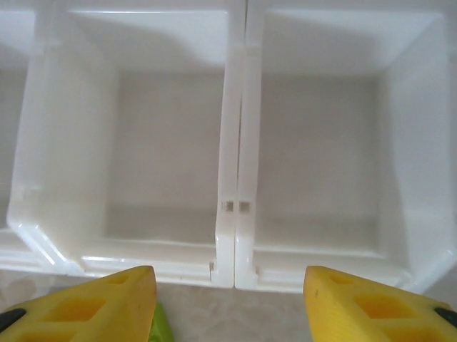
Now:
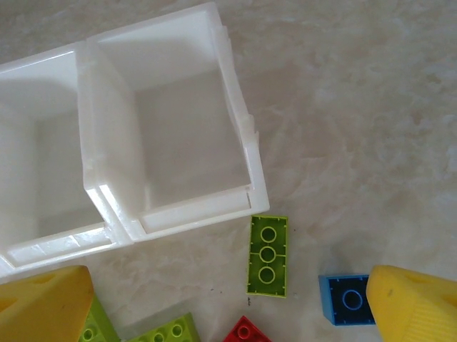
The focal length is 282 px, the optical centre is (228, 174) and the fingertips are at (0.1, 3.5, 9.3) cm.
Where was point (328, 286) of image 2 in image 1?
out of view
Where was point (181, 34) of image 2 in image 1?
[379, 31]
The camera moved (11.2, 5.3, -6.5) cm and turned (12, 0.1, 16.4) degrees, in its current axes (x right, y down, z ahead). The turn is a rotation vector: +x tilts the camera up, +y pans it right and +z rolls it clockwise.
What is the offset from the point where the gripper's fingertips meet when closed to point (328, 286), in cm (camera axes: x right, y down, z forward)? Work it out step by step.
Match in image 1: out of view, so can't triangulate
Estimated depth: about 20.0 cm
Right of the camera: about 7.2 cm
Down from the camera: about 8.1 cm
From the fingertips = (right, down, depth) - fingertips = (7.2, 8.1, 20.0) - (0.1, 3.5, 9.3) = (7.1, 4.6, 10.7) cm
If I closed now, would that point be between the fingertips? no
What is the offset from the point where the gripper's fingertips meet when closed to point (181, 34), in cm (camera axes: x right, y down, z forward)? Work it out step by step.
Match in image 1: (379, 31)
Lens distortion: small
Without the rotation = (379, 31) rotated by (-12, -0.1, -16.4) degrees = (331, 66)
Parallax in x = 331 - 181 = 150 px
Pixels from centre = 331 - 228 = 103 px
Depth = (focal length * move right - pixels from centre * move ahead) / parallax = (282 * 11.2 - 103 * (-6.5)) / 150 = (3158.4 - (-669.5)) / 150 = 3827.9 / 150 = 25.5 cm
Right of the camera = (x - centre x) * depth / focal length = (181 - 228) * 25.5 / 282 = -4.2 cm
Down from the camera = (y - centre y) * depth / focal length = (34 - 174) * 25.5 / 282 = -12.7 cm
From the fingertips = (right, down, depth) - fingertips = (-4.2, -12.7, 25.5) - (0.1, 3.5, 9.3) = (-4.3, -16.2, 16.2) cm
If I closed now, would that point be between the fingertips? no
